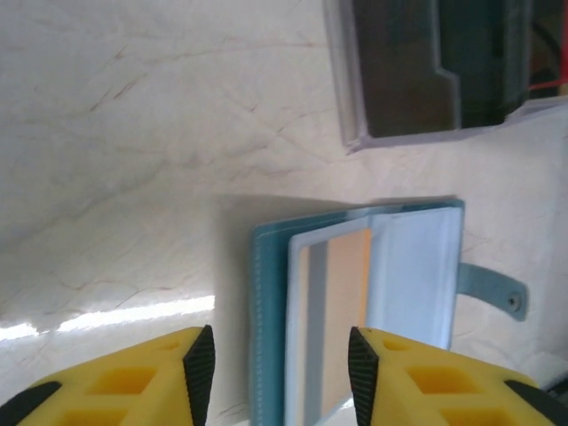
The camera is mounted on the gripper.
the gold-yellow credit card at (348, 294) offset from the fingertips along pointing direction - 6 centimetres.
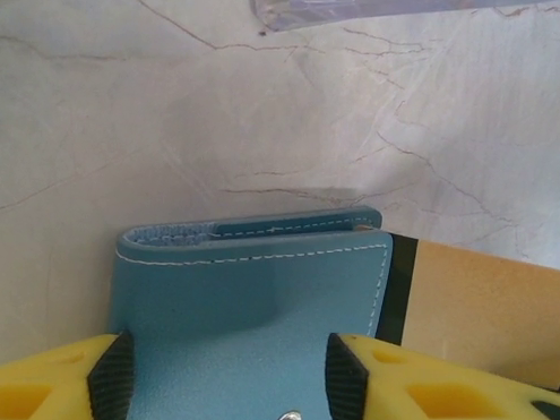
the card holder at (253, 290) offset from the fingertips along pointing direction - 1 centimetre.
